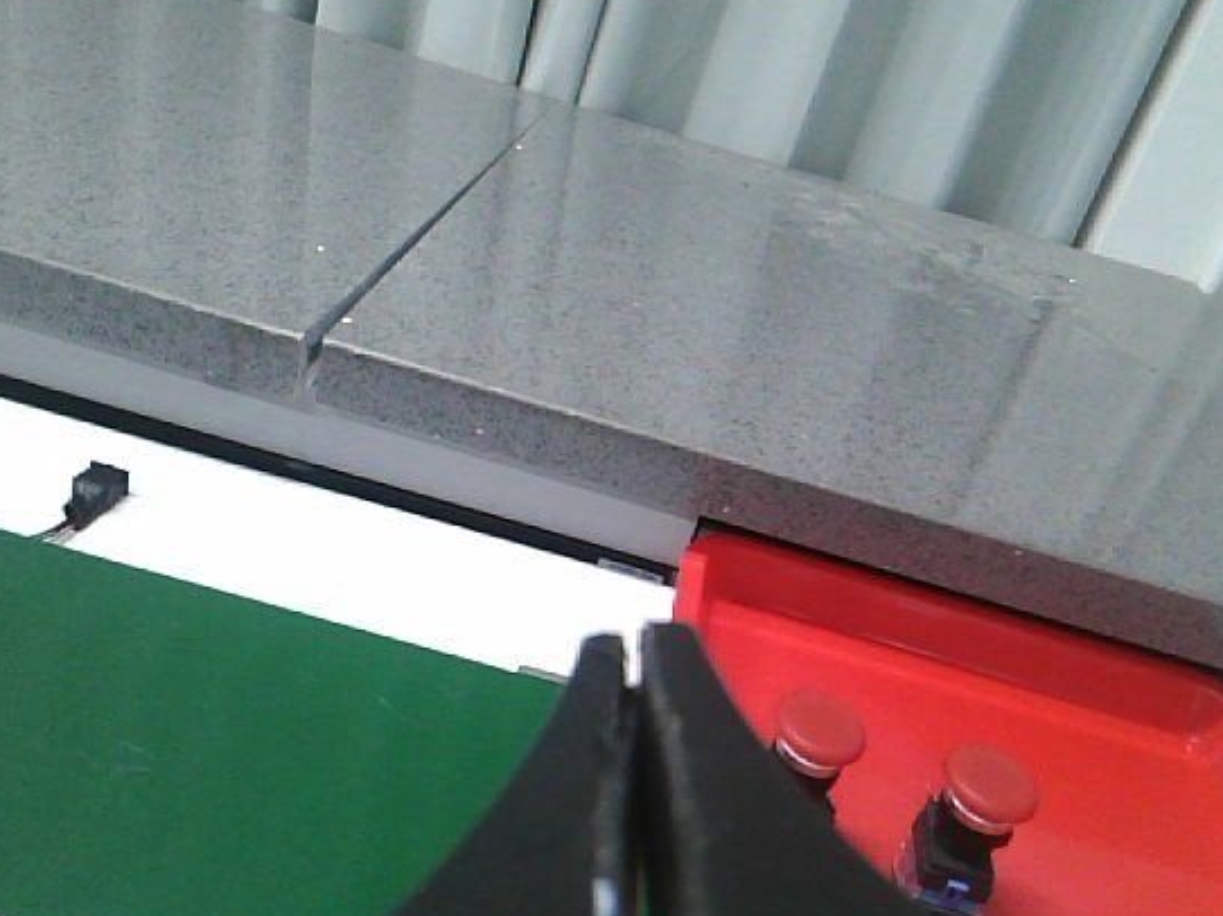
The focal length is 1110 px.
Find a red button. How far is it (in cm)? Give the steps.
Location: (820, 729)
Edges: (777, 729), (863, 729)
Size in the image = 863 - 777 = 86 px
True size ≈ 3.5 cm
Depth = focal length * true size / size in the image = 1110 * 3.5 / 86 = 45.2 cm
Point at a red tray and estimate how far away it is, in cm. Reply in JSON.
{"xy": [1174, 856], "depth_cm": 52.5}
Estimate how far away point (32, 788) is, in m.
0.343
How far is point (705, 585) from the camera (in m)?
0.586
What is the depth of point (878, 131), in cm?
114.1
